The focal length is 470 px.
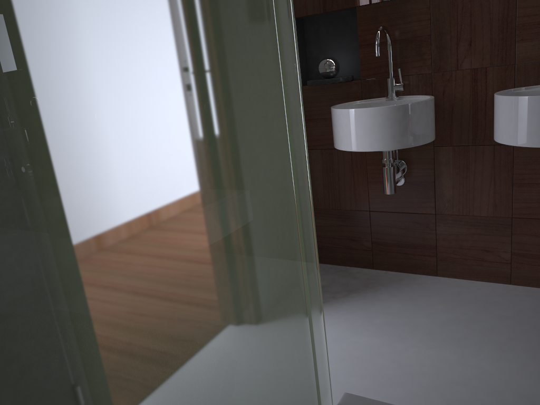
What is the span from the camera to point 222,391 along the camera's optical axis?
562 mm

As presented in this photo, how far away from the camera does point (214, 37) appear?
0.53m

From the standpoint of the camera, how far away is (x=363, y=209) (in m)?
2.34

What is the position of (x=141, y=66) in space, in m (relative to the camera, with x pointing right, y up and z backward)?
(-0.12, 0.13, -0.43)

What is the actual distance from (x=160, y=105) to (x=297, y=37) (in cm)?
195

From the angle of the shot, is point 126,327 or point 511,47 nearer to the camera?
point 126,327

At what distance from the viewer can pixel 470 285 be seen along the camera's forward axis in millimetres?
2132

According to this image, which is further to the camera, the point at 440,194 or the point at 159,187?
the point at 440,194

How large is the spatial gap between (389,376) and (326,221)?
1.01 m

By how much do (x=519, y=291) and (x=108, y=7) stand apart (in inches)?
83.0

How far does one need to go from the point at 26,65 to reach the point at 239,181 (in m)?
0.29

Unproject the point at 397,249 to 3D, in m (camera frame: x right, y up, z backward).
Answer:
(0.63, -0.23, -2.31)

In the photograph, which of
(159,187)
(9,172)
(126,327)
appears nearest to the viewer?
(9,172)

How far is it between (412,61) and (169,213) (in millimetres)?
1815

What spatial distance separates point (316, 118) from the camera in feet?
7.63

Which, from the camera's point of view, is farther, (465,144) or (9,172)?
(465,144)

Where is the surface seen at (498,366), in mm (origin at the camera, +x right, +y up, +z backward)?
(770, -553, -1578)

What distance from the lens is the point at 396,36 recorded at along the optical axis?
2024 millimetres

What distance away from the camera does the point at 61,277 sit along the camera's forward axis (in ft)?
1.21

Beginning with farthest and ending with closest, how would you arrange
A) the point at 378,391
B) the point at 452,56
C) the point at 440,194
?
the point at 440,194, the point at 452,56, the point at 378,391

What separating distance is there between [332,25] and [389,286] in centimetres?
128

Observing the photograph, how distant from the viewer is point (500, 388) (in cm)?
148

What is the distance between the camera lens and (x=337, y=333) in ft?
6.19
